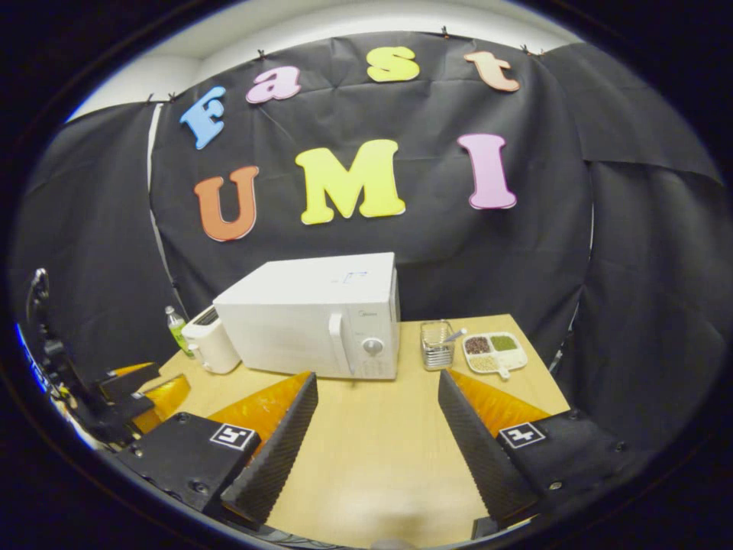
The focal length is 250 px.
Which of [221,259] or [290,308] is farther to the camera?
[221,259]

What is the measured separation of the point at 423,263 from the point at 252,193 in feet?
2.284

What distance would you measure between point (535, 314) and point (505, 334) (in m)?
0.382

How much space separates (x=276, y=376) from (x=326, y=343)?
0.225 meters

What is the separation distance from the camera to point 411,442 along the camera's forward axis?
0.337m

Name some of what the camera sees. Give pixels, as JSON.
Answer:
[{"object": "wire basket", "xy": [437, 345]}]

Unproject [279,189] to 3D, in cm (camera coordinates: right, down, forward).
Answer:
(-31.5, -35.3, 79.4)

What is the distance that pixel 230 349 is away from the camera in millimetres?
594

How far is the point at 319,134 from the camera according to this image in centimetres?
72.0

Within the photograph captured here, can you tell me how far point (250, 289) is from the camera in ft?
1.834

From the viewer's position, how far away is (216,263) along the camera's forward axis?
3.025ft

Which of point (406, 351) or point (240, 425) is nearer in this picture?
point (240, 425)

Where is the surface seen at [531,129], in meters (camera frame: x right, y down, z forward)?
(0.604, -0.617, 0.582)

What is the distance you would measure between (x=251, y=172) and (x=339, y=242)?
1.530ft

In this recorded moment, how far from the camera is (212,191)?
810 mm

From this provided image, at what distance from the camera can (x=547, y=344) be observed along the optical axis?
85.2cm

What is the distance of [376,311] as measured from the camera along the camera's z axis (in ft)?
1.479

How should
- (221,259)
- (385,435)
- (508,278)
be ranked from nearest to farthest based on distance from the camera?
1. (385,435)
2. (508,278)
3. (221,259)
